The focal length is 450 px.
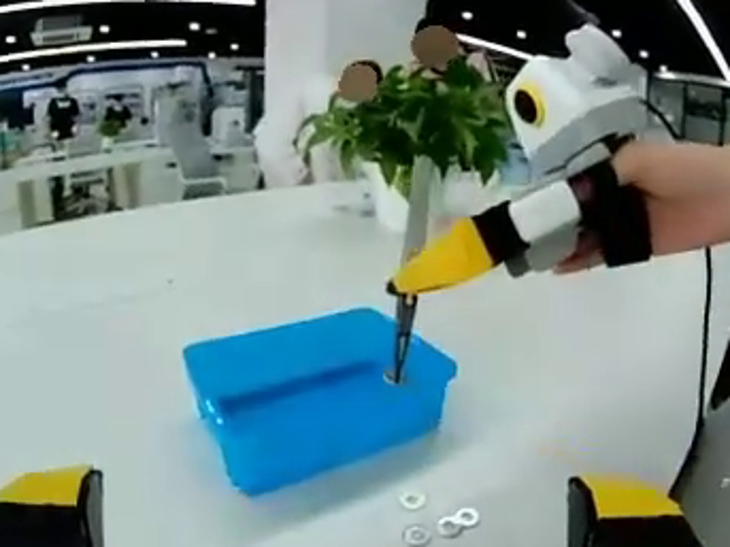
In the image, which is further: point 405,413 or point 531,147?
point 405,413

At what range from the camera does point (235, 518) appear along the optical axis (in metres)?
0.230

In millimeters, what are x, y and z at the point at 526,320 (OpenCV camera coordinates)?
(188, 55, 495)

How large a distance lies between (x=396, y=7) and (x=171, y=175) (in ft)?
6.693

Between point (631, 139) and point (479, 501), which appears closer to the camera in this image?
point (631, 139)

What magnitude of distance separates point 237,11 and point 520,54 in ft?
10.549

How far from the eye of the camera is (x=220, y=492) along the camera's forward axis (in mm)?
248

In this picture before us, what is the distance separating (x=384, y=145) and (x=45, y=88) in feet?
16.765

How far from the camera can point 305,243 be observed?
755 millimetres

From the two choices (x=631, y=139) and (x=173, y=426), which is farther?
(x=173, y=426)

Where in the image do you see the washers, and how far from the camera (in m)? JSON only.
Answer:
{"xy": [448, 528], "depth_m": 0.229}

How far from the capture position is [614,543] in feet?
0.220

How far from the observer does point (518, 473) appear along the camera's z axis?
0.271m

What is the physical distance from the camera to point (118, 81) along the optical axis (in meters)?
4.235

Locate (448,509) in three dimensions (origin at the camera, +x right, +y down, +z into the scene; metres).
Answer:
(0.052, 0.144, 0.244)

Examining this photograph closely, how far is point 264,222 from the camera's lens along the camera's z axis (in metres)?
0.899

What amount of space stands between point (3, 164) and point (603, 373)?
5309mm

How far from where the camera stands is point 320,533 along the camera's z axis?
226 millimetres
